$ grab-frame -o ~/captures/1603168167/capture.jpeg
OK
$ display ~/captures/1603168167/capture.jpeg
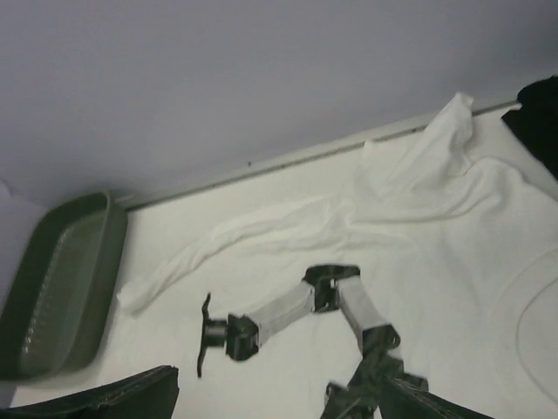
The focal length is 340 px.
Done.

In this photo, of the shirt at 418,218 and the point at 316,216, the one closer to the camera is the shirt at 418,218.
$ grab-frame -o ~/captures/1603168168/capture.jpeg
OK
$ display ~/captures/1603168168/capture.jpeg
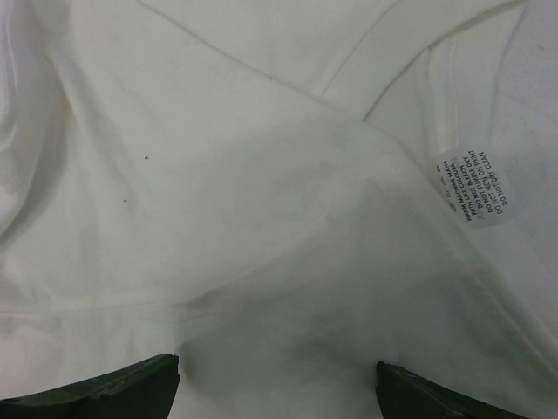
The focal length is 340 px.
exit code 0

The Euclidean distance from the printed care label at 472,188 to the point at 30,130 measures 198 mm.
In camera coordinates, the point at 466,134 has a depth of 125 mm.
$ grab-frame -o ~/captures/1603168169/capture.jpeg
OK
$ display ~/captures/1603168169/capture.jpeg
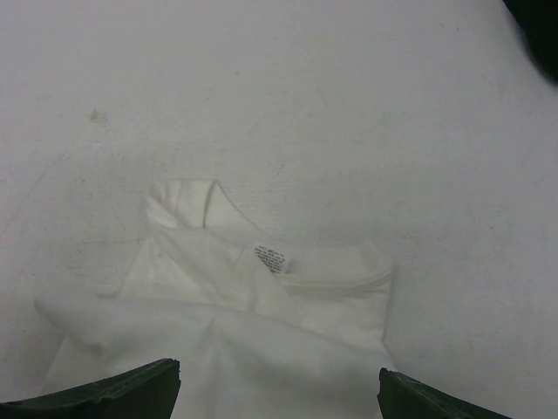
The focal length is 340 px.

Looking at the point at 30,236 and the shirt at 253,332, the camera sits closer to the shirt at 253,332.
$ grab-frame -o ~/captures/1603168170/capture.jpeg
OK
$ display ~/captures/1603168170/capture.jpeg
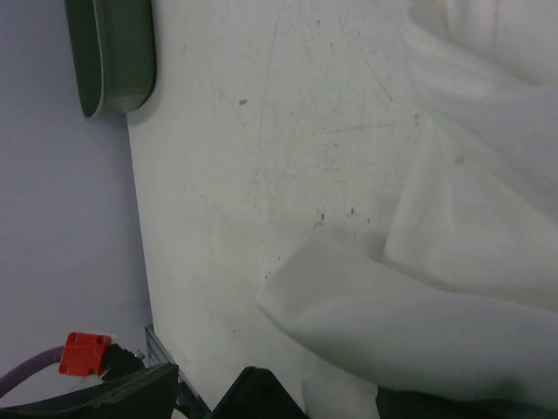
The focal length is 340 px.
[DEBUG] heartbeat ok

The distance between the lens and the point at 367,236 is 165 mm.
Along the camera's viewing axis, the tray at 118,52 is 341 mm out.
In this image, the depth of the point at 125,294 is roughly 650 mm.
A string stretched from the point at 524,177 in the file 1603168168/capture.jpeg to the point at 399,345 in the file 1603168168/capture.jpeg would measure 78 mm.
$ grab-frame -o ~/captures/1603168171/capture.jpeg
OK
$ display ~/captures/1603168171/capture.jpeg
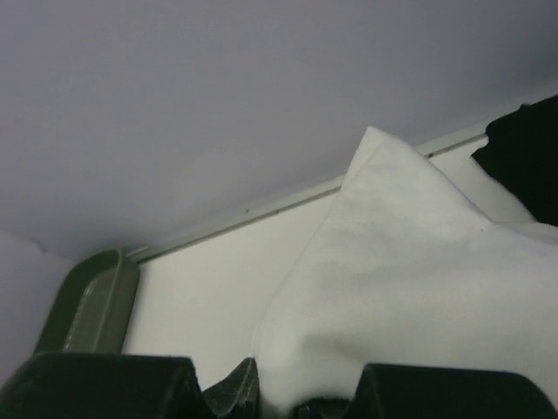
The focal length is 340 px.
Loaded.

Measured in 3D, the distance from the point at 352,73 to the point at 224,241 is 321 mm.
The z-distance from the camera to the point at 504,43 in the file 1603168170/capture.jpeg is 101 mm.
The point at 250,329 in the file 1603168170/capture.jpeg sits 303 mm from the camera.
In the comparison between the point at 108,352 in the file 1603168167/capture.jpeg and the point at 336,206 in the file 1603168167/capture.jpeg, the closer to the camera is the point at 336,206 in the file 1603168167/capture.jpeg.
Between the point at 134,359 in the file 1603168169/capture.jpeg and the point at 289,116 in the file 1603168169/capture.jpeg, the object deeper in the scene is the point at 289,116 in the file 1603168169/capture.jpeg.
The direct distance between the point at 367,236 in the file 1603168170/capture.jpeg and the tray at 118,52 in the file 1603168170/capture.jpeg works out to 318 mm.
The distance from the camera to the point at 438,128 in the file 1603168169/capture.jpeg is 282 mm.
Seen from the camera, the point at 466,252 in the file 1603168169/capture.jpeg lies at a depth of 255 mm.
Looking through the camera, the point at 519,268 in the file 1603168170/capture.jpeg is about 109 mm away.
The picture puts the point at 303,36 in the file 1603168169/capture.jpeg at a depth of 315 mm.
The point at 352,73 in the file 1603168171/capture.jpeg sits 416 mm from the camera.
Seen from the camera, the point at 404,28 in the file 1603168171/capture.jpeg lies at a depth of 365 mm.
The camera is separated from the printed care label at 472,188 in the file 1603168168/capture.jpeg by 126 mm.
